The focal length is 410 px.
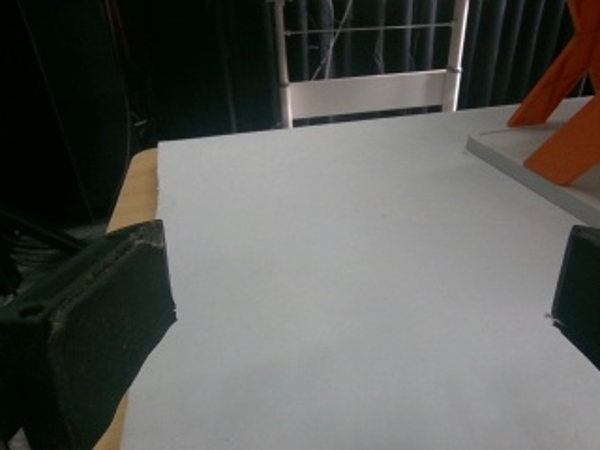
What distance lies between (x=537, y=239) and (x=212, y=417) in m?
0.193

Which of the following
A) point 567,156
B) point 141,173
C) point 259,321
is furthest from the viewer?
point 141,173

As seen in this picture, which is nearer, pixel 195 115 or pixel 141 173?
pixel 141 173

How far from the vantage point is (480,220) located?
0.245m

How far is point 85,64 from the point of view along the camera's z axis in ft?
4.121

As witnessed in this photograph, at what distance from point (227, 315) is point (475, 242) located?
0.141 metres

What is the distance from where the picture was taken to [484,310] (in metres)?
0.179

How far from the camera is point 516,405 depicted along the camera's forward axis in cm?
13.8

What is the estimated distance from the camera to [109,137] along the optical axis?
4.494ft

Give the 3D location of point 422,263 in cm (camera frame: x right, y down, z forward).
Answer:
(6.5, 2.0, 21.2)

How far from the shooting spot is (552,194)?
0.256 metres

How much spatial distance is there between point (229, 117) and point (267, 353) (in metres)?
1.569

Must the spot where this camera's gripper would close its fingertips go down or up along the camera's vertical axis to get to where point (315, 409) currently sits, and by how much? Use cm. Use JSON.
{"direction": "down", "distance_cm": 5.8}

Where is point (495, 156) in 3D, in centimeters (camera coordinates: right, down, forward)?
(15.4, -5.4, 31.0)

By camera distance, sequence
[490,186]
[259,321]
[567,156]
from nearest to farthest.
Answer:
[259,321] < [567,156] < [490,186]

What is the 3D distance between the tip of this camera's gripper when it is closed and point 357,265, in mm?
105

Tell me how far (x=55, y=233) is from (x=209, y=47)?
0.820 m

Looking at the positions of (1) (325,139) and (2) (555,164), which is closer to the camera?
(2) (555,164)

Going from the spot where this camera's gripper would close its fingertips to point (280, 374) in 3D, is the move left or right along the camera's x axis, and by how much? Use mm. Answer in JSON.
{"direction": "left", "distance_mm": 24}

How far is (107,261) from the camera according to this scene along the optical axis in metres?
0.073

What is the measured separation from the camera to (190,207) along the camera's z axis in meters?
0.284

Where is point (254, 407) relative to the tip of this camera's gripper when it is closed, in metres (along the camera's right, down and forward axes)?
(-0.033, 0.058, 0.034)

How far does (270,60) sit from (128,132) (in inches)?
23.80

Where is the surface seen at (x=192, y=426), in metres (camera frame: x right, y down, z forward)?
(-0.037, 0.070, 0.143)

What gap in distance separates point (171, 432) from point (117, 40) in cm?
140.1

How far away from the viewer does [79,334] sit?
0.205ft

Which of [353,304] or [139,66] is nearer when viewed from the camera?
[353,304]
